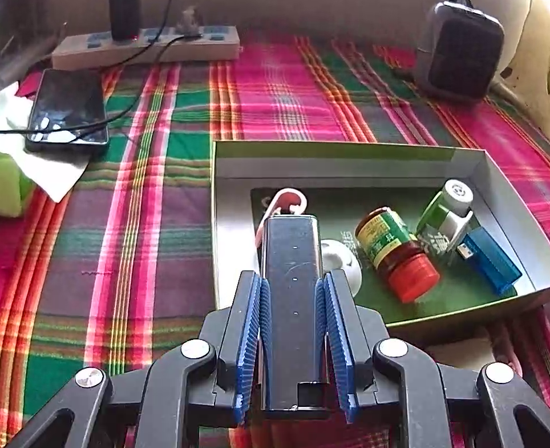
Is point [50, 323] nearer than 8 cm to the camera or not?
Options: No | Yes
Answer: No
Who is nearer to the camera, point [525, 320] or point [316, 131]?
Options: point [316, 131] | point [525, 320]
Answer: point [525, 320]
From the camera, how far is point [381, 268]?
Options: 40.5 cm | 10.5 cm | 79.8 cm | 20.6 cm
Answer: 20.6 cm
